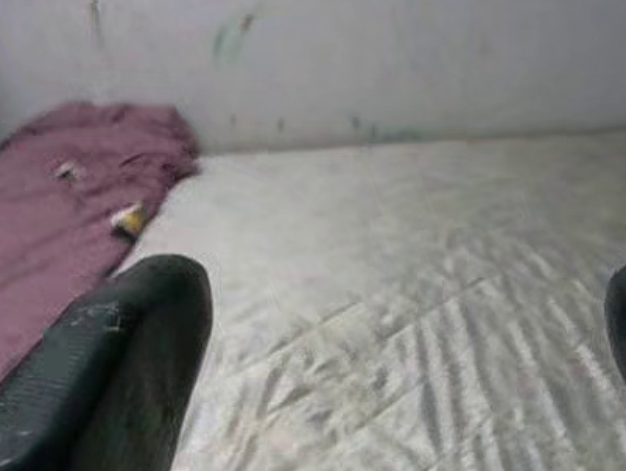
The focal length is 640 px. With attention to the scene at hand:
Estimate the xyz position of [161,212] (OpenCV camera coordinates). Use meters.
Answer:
(-0.291, -0.042, 1.263)

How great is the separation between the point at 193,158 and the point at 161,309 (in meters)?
1.470

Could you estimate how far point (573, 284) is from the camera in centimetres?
87.3

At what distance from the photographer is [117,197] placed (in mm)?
1266

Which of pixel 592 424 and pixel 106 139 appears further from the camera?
pixel 106 139

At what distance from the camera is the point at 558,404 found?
26.06 inches

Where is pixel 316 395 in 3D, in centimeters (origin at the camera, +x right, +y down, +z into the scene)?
(0.5, 18.3, 72.6)

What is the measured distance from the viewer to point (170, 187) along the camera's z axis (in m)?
1.376

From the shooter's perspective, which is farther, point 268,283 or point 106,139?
point 106,139

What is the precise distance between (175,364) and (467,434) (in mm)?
608

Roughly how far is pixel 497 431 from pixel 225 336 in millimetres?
383

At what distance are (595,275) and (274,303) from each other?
0.468m

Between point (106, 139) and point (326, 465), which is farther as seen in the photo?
point (106, 139)

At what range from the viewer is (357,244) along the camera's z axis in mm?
1060

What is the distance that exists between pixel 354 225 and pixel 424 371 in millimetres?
430

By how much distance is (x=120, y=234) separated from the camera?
1.149 metres

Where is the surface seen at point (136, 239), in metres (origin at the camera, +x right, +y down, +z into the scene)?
(-0.312, 0.008, 1.166)

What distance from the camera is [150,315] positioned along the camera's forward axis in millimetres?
80

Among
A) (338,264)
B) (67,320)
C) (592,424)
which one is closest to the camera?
(67,320)

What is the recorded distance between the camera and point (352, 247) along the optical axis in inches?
41.33

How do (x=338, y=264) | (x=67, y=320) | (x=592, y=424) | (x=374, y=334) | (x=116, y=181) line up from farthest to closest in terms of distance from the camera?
(x=116, y=181), (x=338, y=264), (x=374, y=334), (x=592, y=424), (x=67, y=320)

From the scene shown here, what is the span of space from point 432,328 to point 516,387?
0.150 meters

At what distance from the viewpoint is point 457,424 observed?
655 millimetres
